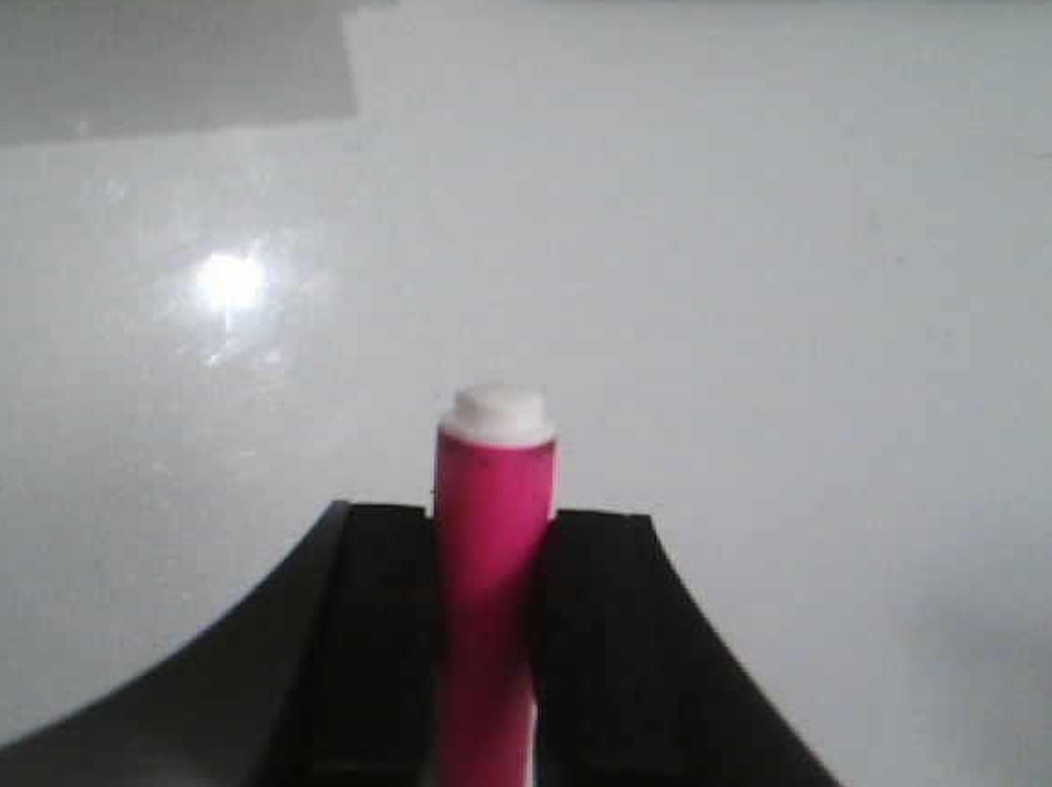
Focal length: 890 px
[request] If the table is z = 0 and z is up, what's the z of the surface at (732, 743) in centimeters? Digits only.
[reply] 19.2
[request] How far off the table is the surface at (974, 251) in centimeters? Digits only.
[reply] 0.0
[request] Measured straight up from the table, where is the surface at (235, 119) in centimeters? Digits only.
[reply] 0.0
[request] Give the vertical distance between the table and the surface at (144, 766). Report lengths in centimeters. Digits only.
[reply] 19.6
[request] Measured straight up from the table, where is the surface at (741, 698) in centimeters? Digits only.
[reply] 18.8
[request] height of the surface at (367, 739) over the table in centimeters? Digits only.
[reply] 18.7
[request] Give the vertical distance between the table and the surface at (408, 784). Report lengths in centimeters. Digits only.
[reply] 18.9
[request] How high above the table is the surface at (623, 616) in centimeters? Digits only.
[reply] 17.8
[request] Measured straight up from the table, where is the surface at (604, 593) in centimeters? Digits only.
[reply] 17.5
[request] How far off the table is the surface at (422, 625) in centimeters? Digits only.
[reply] 17.5
